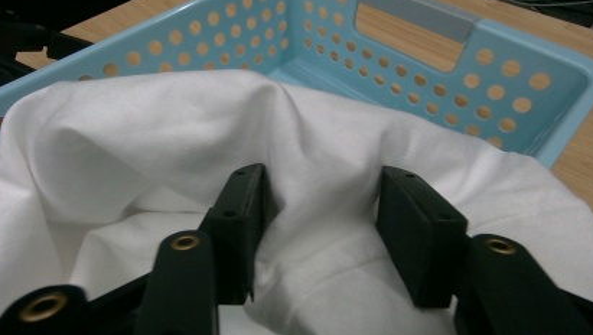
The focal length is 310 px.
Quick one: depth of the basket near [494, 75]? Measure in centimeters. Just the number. 17.7
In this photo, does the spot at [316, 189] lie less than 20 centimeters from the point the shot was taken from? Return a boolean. True
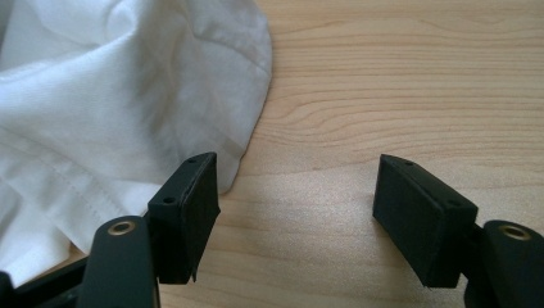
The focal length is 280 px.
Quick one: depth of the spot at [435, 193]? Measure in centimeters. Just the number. 6.6
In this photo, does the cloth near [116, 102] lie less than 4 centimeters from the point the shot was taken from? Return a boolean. False
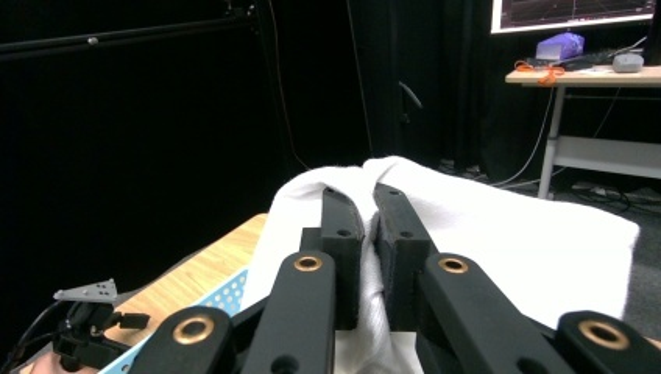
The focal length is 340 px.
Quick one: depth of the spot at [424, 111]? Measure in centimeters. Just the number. 182.9
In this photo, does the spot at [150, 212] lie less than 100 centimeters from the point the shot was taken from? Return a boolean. False
